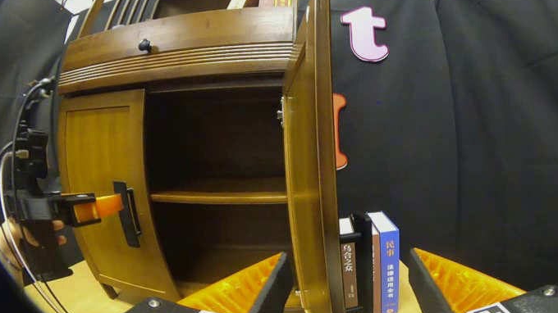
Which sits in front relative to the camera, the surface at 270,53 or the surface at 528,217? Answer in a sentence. Looking at the surface at 270,53 and the surface at 528,217, the camera sits closer to the surface at 270,53.
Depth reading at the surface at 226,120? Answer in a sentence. The surface at 226,120 lies at roughly 856 millimeters from the camera.
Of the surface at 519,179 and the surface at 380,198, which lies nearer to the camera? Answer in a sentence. Comparing how far the surface at 519,179 and the surface at 380,198 are from the camera, the nearer is the surface at 519,179.
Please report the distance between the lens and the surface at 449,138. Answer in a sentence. The camera is separated from the surface at 449,138 by 885 millimeters.
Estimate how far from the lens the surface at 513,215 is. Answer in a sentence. The surface at 513,215 sits 603 millimeters from the camera.
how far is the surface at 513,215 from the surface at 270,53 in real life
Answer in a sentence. A straight line from the surface at 270,53 to the surface at 513,215 would be 918 millimeters long.
